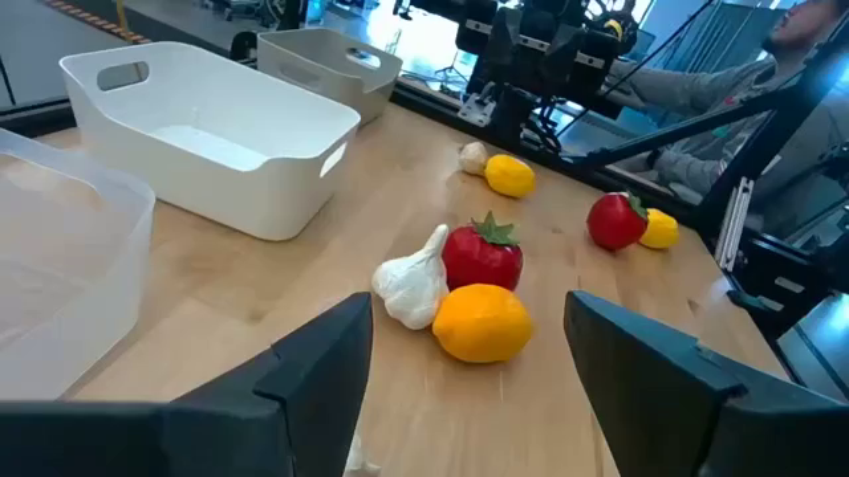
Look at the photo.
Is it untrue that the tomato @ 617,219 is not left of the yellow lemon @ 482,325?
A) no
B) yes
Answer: A)
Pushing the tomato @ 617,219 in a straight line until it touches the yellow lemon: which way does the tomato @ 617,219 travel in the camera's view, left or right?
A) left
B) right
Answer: A)
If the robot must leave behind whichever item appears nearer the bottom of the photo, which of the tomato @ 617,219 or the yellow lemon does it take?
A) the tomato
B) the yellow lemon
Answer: A)
